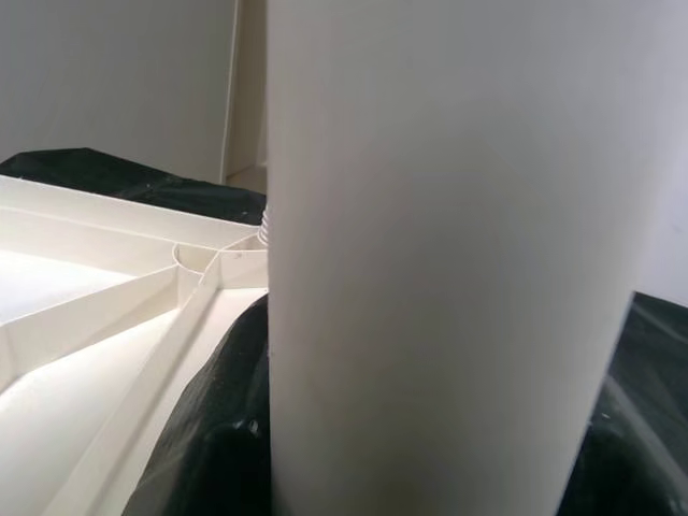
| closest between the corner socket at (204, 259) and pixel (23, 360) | pixel (23, 360) |
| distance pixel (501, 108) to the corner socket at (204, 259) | 25.5 cm |
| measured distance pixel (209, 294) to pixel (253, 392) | 21.2 cm |
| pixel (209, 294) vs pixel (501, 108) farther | pixel (209, 294) |
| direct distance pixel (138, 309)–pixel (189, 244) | 5.5 cm |
